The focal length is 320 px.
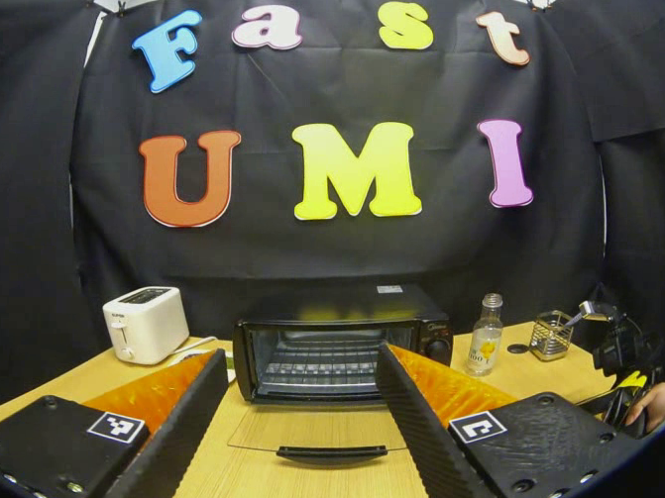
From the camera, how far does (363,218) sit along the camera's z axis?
0.822m

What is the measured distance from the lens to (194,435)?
92 mm

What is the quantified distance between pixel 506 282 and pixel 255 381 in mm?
733

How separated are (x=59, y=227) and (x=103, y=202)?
165mm

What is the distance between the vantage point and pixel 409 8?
0.792m

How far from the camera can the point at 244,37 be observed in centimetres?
75.8

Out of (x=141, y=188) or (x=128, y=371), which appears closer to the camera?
(x=128, y=371)

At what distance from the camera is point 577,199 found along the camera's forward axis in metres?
0.755

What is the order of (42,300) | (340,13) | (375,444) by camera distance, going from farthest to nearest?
(340,13)
(42,300)
(375,444)

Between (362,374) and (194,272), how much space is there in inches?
20.82

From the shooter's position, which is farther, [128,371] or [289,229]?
[289,229]

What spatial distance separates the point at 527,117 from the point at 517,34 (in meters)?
0.455

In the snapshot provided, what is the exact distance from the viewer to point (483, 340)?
51.5 centimetres

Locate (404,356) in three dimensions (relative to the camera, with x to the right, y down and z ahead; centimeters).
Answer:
(3.4, 5.7, 13.7)

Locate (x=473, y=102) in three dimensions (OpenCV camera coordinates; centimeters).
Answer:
(44.9, -49.6, 81.3)

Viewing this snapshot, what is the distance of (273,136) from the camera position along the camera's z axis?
80.0cm

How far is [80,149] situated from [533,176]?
4.575 feet

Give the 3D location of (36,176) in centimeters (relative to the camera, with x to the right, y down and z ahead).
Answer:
(-80.1, -19.4, 55.4)

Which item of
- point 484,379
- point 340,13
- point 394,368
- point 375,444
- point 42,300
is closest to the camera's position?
point 394,368

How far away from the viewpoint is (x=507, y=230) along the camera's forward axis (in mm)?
821

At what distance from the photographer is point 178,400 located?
0.305 ft

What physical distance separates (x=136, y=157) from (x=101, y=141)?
147 mm
